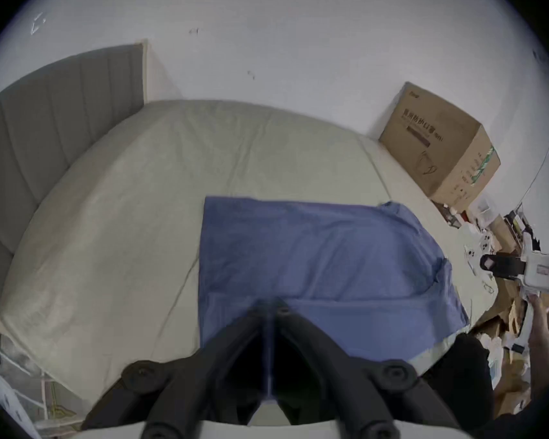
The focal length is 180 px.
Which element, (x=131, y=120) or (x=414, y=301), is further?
(x=131, y=120)

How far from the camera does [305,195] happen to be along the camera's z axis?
44.6 centimetres

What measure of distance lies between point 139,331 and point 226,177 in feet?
1.197

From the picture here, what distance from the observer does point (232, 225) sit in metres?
0.331

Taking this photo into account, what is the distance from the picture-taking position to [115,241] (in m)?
0.247

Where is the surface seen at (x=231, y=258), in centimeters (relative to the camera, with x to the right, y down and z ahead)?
(-6.9, 6.3, 28.8)

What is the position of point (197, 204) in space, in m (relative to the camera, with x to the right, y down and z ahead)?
(-0.156, -0.031, 0.348)

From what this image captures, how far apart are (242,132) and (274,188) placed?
331 millimetres

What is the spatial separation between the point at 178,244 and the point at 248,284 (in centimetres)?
13.5

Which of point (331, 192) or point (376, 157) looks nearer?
point (331, 192)

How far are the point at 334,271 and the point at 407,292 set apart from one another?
19.6 cm

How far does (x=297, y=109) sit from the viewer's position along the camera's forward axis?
0.956 meters

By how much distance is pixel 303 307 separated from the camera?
0.257 meters

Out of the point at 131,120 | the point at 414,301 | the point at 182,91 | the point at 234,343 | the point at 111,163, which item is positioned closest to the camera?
the point at 234,343

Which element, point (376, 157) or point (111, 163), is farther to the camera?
point (376, 157)

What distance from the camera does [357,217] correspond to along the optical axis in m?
0.432

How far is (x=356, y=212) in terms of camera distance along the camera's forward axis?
1.451 ft

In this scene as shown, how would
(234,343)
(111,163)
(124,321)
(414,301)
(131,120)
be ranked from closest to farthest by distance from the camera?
1. (234,343)
2. (124,321)
3. (414,301)
4. (111,163)
5. (131,120)

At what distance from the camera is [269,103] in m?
0.914

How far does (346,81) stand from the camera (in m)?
0.819

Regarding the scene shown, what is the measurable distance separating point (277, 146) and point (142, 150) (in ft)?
1.440

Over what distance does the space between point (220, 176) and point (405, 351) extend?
0.543 m

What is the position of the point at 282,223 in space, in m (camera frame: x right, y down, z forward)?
(0.015, 0.008, 0.362)
